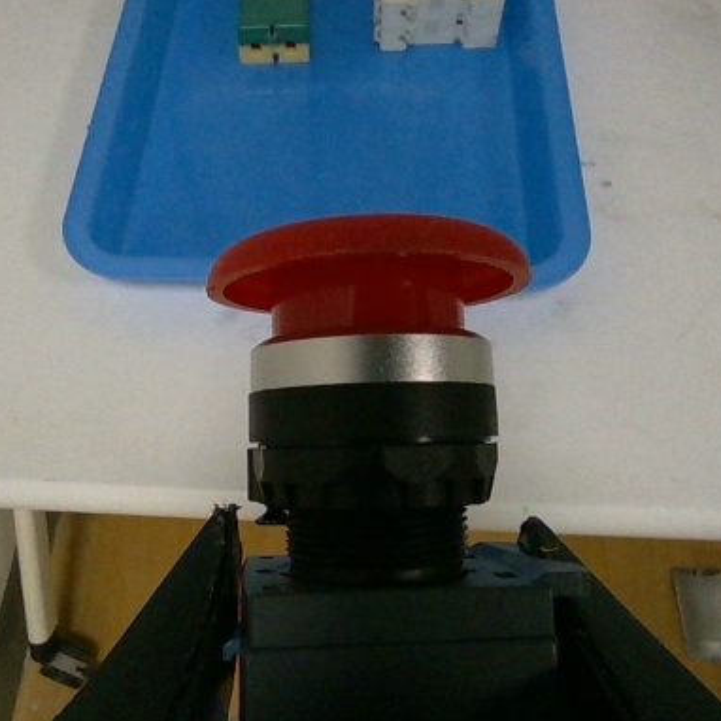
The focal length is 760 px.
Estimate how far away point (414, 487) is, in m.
0.08
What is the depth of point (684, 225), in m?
0.41
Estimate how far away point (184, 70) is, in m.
0.49
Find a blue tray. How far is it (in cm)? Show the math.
Location: (212, 151)
Endpoints: (102, 83), (567, 90)
Size in the image = sqrt((567 - 102)^2 + (90 - 83)^2) = 465 px
Actual size: about 26.4 cm
Distance from the camera = focal length * actual size / size in the image = 760 * 26.4 / 465 = 43.1 cm
